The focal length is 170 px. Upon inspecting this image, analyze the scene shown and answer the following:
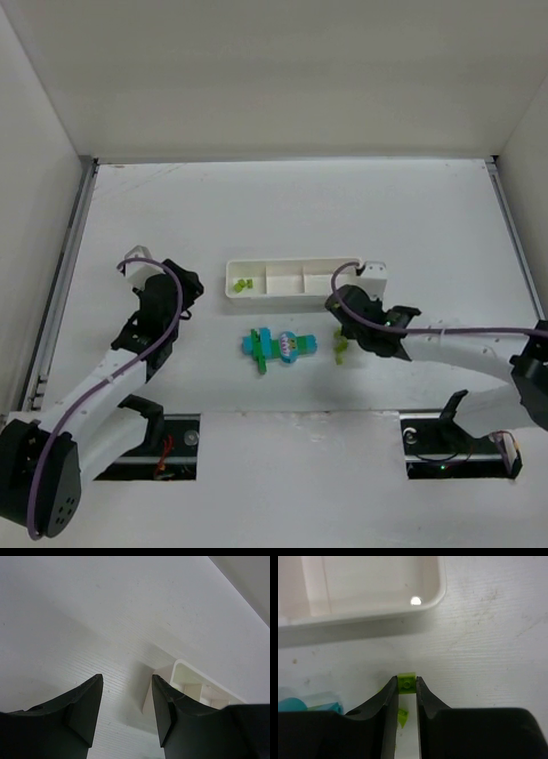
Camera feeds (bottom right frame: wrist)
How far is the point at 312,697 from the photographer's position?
0.188m

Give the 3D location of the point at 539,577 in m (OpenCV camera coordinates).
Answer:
(0.121, -0.078, 0.158)

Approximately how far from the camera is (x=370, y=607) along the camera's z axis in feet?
0.560

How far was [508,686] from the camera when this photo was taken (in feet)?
0.565

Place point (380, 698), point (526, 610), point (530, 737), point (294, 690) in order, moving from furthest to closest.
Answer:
point (294, 690) → point (526, 610) → point (380, 698) → point (530, 737)

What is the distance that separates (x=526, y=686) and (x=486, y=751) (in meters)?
0.176

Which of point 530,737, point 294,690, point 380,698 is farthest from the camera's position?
point 294,690

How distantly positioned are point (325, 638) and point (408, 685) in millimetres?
106

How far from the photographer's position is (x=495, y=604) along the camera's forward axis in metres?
0.164

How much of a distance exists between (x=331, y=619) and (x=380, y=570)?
8.1 cm

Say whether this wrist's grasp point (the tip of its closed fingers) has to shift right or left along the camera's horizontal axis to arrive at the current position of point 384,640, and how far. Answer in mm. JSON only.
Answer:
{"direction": "left", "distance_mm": 25}

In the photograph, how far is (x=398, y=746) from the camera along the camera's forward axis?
0.189 meters

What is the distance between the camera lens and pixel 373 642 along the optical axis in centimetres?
17.6

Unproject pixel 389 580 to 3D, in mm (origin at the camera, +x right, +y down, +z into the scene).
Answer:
(-24, -78, 166)

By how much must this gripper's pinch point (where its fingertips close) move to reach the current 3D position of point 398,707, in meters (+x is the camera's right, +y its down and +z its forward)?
(-0.011, 0.034, 0.034)

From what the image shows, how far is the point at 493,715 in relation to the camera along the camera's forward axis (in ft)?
0.110

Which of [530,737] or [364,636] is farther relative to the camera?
[364,636]

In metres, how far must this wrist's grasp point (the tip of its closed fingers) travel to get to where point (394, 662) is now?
0.036

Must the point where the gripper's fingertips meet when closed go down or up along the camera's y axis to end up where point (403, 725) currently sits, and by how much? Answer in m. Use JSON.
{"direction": "down", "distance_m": 0.052}

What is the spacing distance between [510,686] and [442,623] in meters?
0.096

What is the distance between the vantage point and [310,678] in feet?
0.609

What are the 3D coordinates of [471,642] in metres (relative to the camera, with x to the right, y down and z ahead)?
(0.059, -0.017, 0.170)

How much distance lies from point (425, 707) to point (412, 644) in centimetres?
10.0

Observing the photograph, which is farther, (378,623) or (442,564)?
(378,623)

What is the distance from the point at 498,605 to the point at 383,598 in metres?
0.115

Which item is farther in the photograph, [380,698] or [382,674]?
[382,674]

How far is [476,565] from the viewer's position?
0.527 ft
